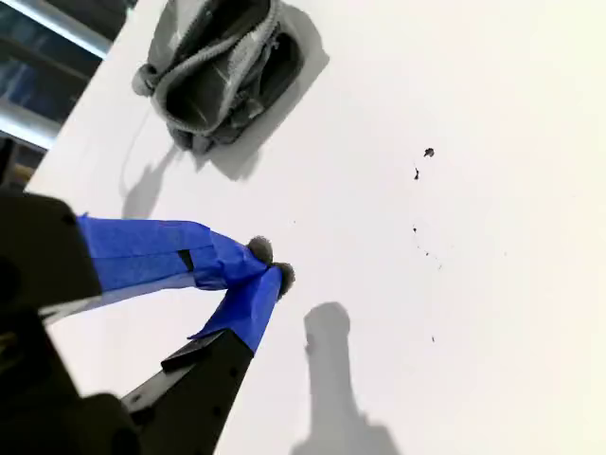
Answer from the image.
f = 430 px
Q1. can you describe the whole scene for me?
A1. a gripper with blue-wrapped fingers and dark tips reaches in from the left over a plain white surface. a crumpled grey cloth sits near the top, and a few small dark specks are scattered on the right. the gripper and cloth cast soft shadows on the surface.

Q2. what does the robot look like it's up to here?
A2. it might be getting ready to wipe the dark specks off the white surface, though it isn't holding anything yet.

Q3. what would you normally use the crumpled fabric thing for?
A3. probably wiping or drying things

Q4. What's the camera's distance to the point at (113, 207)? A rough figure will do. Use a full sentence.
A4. In camera coordinates, the point at (113, 207) has a depth of 36 cm.

